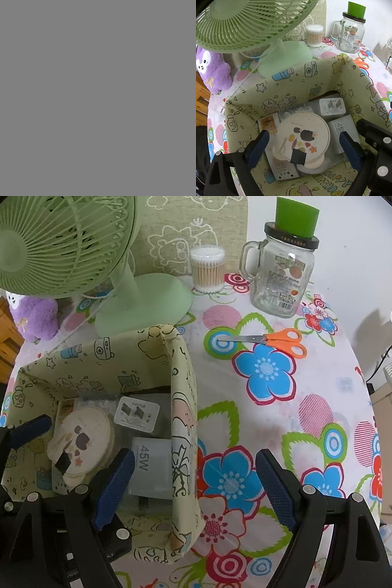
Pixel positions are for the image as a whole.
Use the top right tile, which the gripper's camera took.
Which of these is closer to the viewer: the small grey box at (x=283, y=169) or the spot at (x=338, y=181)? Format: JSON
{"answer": "spot at (x=338, y=181)"}
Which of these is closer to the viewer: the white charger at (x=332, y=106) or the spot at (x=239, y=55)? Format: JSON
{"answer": "white charger at (x=332, y=106)"}
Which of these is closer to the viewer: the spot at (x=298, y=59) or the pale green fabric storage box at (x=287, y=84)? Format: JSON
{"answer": "pale green fabric storage box at (x=287, y=84)"}
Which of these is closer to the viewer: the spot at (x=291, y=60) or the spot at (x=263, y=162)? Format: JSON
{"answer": "spot at (x=263, y=162)"}
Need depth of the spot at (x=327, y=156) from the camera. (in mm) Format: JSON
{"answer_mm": 124}
